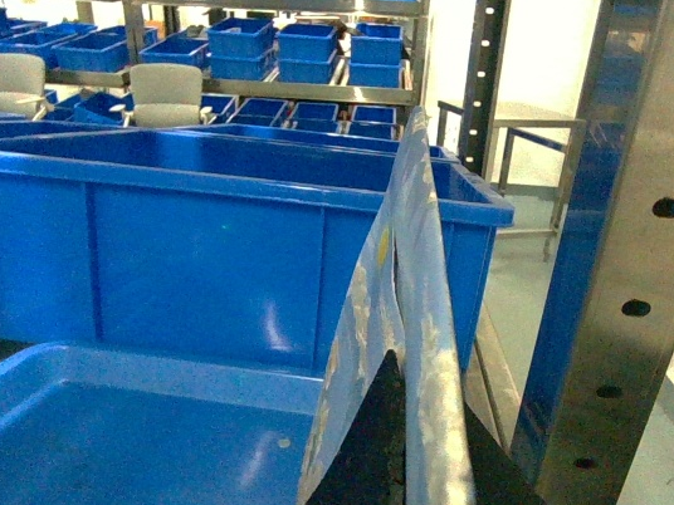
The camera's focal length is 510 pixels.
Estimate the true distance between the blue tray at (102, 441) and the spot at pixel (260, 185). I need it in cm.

21.8 cm

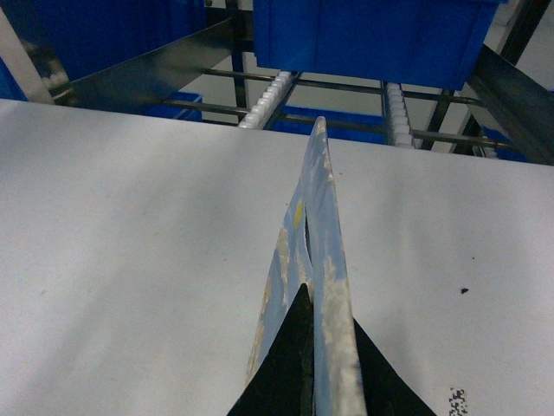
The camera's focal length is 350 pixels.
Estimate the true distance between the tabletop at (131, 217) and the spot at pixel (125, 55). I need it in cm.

51.8 cm

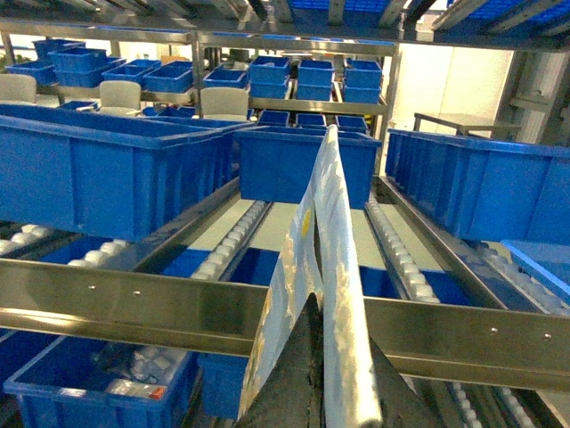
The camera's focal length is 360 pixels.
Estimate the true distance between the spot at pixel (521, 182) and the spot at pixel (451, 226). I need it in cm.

14.2 cm

